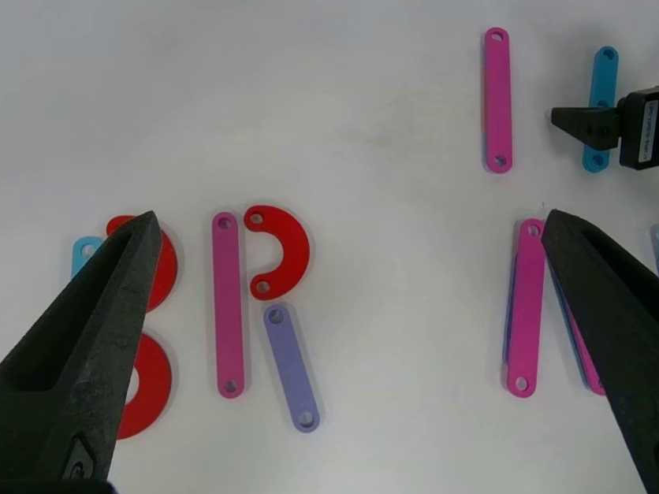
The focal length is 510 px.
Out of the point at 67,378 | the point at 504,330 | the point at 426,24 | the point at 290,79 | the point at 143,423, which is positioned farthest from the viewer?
the point at 426,24

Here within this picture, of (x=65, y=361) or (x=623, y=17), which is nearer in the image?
(x=65, y=361)

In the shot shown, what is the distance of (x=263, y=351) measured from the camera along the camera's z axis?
348 millimetres

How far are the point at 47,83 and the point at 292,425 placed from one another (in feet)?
1.043

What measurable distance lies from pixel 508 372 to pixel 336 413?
123 mm

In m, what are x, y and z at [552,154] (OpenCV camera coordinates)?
(0.180, -0.075, 0.414)

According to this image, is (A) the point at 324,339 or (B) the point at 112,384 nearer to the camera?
(B) the point at 112,384

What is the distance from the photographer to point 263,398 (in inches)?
13.39

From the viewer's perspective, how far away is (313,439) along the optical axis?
1.103 ft

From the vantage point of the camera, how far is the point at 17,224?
355 millimetres

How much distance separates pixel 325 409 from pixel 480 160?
0.226 metres

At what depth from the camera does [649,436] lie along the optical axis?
87 mm

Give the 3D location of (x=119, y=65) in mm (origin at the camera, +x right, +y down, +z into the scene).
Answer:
(-167, -144, 398)

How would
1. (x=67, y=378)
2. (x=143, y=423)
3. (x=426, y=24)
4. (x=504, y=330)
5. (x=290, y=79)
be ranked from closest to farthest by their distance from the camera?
(x=67, y=378) → (x=143, y=423) → (x=504, y=330) → (x=290, y=79) → (x=426, y=24)

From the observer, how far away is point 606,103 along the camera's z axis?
1.395 ft

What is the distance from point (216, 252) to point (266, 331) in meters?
0.066

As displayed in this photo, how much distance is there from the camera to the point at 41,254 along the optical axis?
35.1cm

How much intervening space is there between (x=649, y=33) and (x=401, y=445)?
0.420 metres

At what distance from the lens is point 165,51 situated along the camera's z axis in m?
0.405

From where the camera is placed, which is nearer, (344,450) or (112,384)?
(112,384)

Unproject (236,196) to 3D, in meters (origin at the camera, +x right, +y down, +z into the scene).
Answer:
(-0.070, -0.038, 0.378)

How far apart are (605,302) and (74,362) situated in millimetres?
97

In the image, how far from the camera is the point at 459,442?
34.5 centimetres
